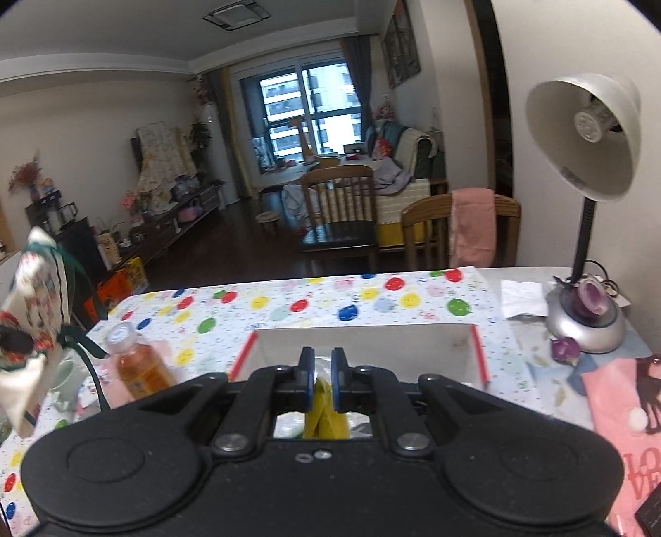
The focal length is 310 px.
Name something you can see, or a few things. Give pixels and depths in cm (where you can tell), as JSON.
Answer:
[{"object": "white open box", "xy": [363, 342], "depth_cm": 36.5}, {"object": "desk lamp", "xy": [586, 173]}, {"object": "pale green mug", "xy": [66, 380]}, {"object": "pink bag", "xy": [619, 421]}, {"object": "orange drink bottle", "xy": [138, 363], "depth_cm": 30.0}]

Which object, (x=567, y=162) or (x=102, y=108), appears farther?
(x=102, y=108)

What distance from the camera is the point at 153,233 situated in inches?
116.44

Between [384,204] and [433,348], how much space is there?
1.61 metres

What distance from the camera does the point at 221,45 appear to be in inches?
127.02

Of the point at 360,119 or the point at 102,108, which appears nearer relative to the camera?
the point at 102,108

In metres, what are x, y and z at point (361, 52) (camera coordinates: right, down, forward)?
(0.533, -3.364, 3.578)

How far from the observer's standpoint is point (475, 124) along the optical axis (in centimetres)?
163.1

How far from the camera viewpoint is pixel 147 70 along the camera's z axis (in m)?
2.65

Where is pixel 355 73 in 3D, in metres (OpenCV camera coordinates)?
(0.441, -3.095, 3.797)

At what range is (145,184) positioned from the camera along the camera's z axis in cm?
305.3

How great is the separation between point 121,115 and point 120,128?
0.18 metres

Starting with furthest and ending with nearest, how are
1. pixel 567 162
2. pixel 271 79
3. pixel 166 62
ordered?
pixel 271 79 → pixel 166 62 → pixel 567 162

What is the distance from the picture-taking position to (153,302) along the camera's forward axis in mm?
742

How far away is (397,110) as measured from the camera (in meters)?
3.41

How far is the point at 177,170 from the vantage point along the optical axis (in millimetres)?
3626

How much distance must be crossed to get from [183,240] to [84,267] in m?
1.75

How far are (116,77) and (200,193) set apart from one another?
2078mm
